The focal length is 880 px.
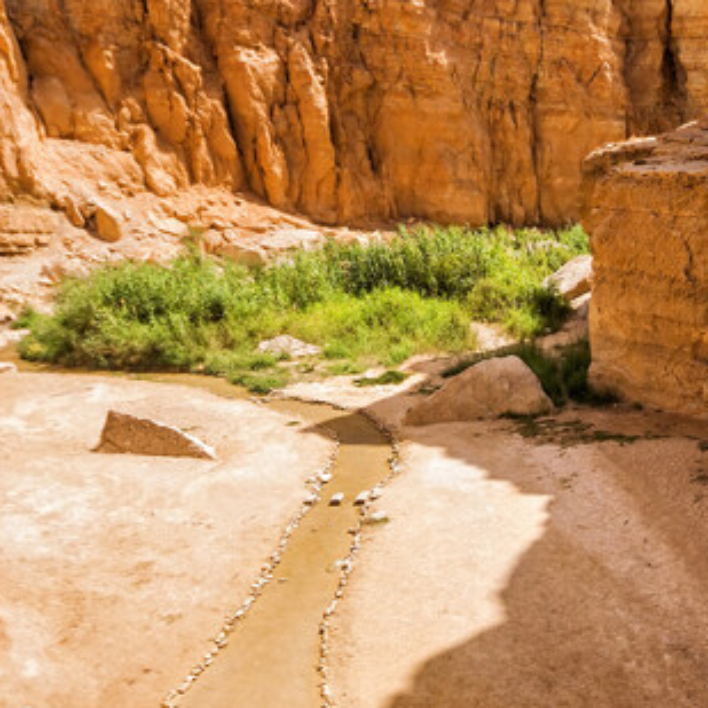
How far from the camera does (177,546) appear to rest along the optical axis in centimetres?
710

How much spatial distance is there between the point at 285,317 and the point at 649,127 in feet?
62.7

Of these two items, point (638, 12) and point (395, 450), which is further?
point (638, 12)

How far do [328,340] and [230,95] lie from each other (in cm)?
1224

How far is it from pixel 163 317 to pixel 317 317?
2.75m

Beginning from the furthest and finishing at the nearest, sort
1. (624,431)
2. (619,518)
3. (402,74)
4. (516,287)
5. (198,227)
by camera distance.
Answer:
(402,74) → (198,227) → (516,287) → (624,431) → (619,518)

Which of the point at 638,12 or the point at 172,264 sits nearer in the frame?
the point at 172,264

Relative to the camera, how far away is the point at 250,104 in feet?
79.6

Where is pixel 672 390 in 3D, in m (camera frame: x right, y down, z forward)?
(3.12, 0.37, 9.11)

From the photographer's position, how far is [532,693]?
4945 millimetres

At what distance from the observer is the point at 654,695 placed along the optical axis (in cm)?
477

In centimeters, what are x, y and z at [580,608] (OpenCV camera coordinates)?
(140, 159, 566)

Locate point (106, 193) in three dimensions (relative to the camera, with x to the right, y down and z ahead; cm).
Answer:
(-607, -392, 2098)

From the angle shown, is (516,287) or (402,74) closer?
(516,287)

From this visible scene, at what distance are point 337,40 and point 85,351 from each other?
49.5 feet

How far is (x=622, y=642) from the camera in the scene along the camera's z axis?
5.25 metres

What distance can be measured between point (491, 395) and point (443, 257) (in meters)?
8.55

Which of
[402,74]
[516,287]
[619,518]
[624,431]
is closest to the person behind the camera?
[619,518]

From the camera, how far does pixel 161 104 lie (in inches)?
902

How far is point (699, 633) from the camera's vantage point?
17.1 ft

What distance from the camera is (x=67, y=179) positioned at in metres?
20.3

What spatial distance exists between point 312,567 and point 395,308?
8.98 metres

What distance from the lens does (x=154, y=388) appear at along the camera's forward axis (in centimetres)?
1233
